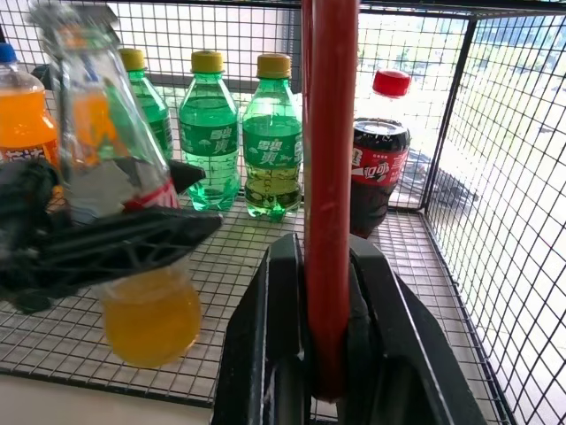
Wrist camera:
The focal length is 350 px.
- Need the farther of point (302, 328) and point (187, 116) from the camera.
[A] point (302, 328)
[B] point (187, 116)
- B
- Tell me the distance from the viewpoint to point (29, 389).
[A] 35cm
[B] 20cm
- B
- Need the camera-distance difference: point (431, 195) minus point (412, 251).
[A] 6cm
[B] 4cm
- A
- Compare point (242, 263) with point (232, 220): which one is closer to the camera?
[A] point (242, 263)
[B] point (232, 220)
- A
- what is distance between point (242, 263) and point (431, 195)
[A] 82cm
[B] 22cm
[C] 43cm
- B
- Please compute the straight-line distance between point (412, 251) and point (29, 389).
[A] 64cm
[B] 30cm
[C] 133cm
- B
